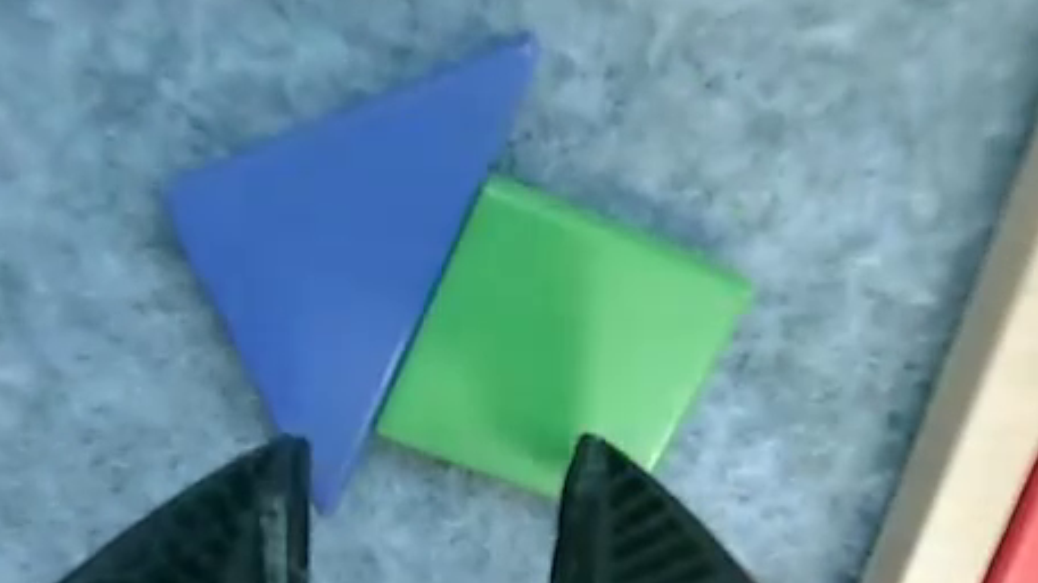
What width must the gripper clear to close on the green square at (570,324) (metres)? Something like 0.034 m.
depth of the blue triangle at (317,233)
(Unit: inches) The depth is 4.7 in.
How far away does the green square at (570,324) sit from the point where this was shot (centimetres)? 12.2 cm or so.
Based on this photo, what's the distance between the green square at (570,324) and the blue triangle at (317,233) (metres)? Around 0.032 m, point to point.
